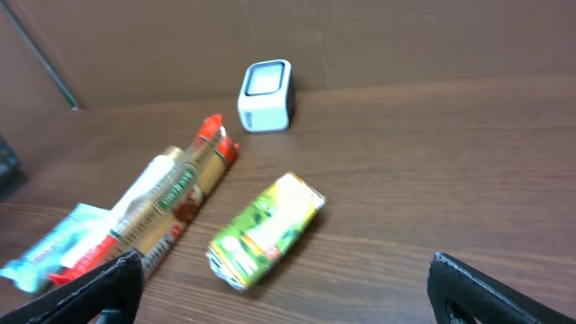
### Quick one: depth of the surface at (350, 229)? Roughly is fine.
It's roughly 33 cm from the lens.

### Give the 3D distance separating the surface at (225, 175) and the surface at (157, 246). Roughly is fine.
Close to 15 cm.

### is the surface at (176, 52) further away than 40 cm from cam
yes

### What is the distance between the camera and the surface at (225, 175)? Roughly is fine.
Roughly 46 cm from the viewpoint.

